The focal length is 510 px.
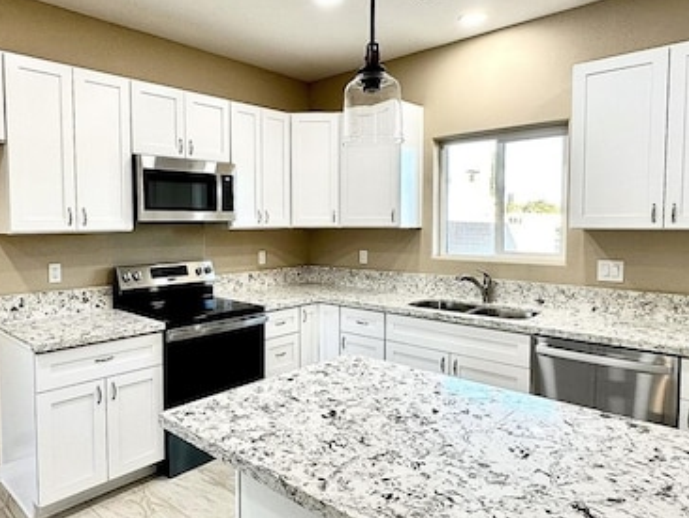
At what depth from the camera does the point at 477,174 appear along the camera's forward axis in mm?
3910

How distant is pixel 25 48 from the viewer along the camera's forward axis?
268cm

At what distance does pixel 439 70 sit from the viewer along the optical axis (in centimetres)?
391

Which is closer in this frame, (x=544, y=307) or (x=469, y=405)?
(x=469, y=405)

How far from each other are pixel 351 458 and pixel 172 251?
8.81 feet

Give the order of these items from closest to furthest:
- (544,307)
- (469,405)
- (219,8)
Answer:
(469,405) → (219,8) → (544,307)

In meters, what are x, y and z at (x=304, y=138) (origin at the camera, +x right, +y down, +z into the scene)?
(-0.35, -0.96, 4.06)

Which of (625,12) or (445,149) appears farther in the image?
(445,149)

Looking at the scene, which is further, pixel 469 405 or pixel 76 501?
pixel 76 501

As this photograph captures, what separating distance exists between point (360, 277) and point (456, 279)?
0.87 meters

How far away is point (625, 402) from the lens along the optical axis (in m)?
2.67

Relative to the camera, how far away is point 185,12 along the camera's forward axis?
9.86 ft

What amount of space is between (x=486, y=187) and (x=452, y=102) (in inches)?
26.1

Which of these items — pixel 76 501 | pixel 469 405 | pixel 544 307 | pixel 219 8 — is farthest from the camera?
pixel 544 307

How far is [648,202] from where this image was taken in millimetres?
2879

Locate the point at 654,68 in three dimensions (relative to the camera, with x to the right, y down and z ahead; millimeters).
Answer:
(1514, -958, 2803)

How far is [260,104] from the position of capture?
424cm

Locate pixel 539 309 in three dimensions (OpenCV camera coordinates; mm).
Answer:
(1200, 318, 3490)

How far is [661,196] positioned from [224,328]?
2.45m

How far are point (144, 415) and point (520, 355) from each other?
209cm

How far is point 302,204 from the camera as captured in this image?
408 centimetres

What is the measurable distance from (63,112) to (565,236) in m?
3.12

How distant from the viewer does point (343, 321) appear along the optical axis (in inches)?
149
